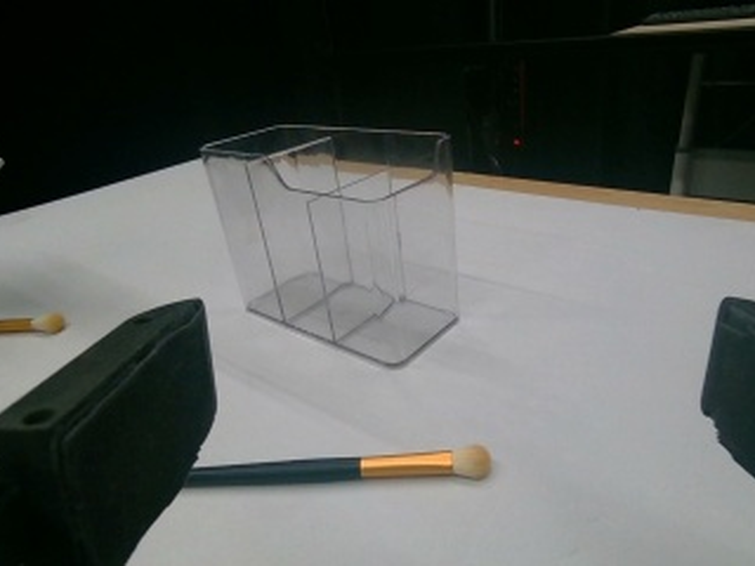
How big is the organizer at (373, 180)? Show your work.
True size ~ 12.1 cm
Opposite edges: (329, 128), (329, 343)
Apparent size = 343 - 128 = 215 px
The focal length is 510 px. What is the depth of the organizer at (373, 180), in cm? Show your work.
Depth = focal length * true size / apparent size = 510 * 12.1 / 215 = 28.7 cm
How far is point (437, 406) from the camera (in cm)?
22.5
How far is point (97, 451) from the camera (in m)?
0.058
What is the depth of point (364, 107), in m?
1.635
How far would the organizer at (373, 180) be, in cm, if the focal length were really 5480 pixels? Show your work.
Depth = focal length * true size / apparent size = 5480 * 12.1 / 215 = 308.4 cm
